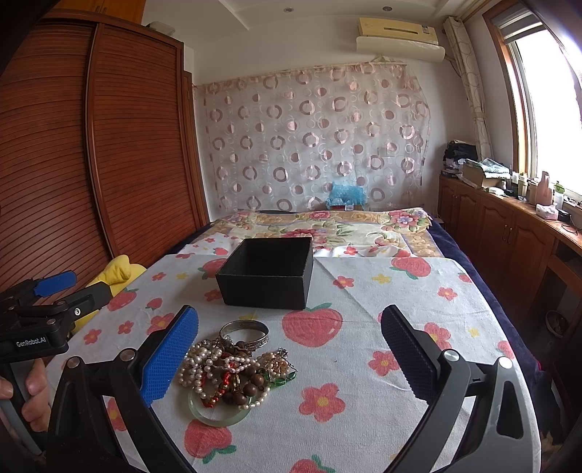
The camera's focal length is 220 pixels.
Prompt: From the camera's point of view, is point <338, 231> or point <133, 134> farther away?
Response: point <338, 231>

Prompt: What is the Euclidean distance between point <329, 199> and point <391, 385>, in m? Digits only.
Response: 2.05

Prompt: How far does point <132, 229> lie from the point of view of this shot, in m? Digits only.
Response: 0.88

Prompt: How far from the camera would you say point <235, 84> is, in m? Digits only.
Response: 1.80

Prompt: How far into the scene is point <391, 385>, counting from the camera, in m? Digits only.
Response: 0.18

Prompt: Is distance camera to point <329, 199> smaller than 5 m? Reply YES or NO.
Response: YES

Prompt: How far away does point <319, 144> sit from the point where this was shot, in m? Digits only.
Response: 1.95

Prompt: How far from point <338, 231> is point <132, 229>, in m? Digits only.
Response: 1.09

